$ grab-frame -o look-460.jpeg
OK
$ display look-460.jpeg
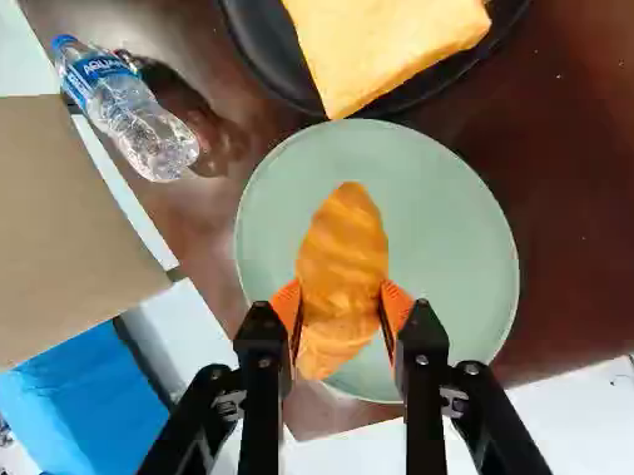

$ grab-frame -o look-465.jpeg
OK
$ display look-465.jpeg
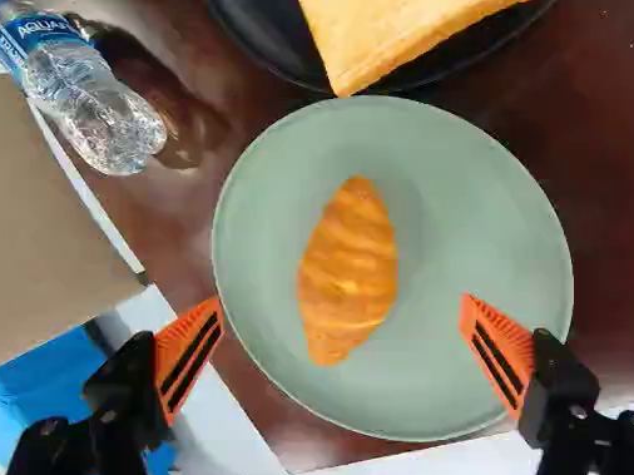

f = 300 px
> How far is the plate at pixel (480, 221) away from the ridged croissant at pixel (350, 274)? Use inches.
About 3.4 in.
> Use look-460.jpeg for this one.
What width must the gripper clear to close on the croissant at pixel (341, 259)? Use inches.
About 2.1 in.
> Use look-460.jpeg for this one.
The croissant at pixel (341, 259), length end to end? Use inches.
About 4.3 in.
